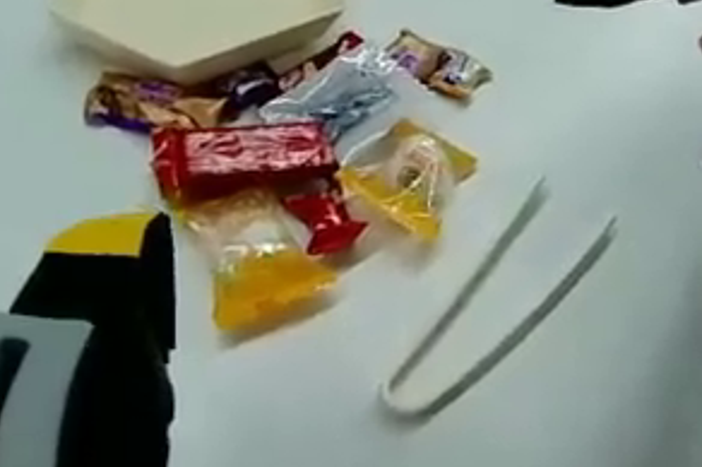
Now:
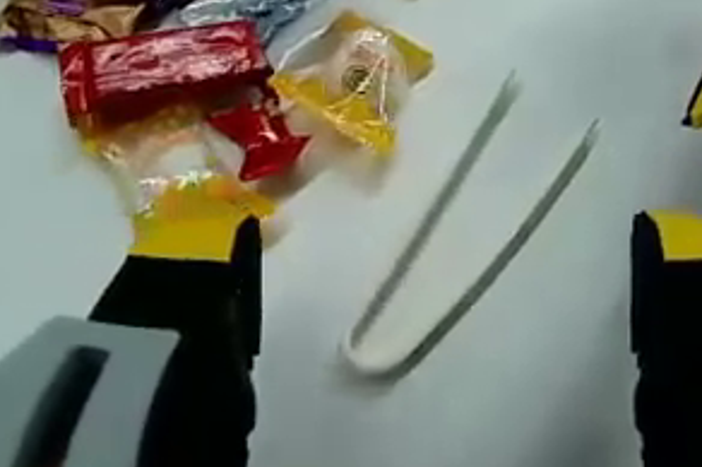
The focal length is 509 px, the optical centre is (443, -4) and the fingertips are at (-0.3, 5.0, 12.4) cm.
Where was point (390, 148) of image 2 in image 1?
[435, 236]
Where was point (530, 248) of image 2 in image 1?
[551, 321]
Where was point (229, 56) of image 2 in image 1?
[303, 151]
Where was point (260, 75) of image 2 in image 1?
[328, 169]
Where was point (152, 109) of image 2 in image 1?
[234, 190]
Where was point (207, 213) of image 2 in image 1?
[281, 278]
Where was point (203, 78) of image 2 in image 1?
[279, 168]
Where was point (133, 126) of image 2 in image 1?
[217, 202]
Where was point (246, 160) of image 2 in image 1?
[313, 237]
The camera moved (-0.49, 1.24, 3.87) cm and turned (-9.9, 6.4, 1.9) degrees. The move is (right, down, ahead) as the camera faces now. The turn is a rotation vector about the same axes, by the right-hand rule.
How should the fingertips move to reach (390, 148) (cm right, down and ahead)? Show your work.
Match in image 1: (435, 236)
Lens distortion: too large to triangulate
Depth by eye: about 18.0 cm
Right of the camera = (x - centre x) * depth / focal length = (390 - 443) * 18.0 / 509 = -1.9 cm
Down from the camera = (y - centre y) * depth / focal length = (148 - (-4)) * 18.0 / 509 = 5.4 cm
Offset = (right, down, depth) - fingertips = (-1.9, 5.4, 18.0) - (-0.3, 5.0, 12.4) = (-1.6, 0.4, 5.6) cm
Between the fingers? no
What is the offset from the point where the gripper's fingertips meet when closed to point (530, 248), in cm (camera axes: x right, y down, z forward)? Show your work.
Match in image 1: (551, 321)
Lens distortion: too large to triangulate
Depth by eye: about 17.3 cm
Right of the camera: about 3.3 cm
Down from the camera: about 9.5 cm
Offset = (right, down, depth) - fingertips = (3.3, 9.5, 17.3) - (-0.3, 5.0, 12.4) = (3.6, 4.5, 4.9) cm
Between the fingers? no
